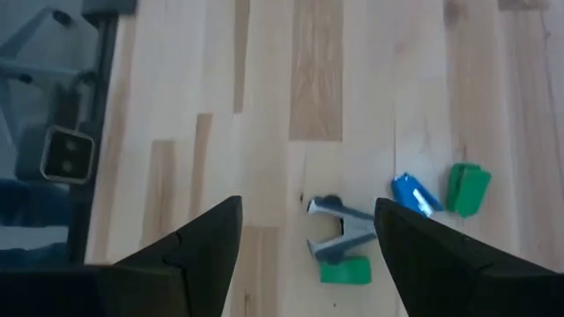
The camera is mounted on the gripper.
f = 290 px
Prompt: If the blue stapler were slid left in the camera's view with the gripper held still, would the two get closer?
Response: Yes

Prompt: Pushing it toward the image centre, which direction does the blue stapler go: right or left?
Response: Left

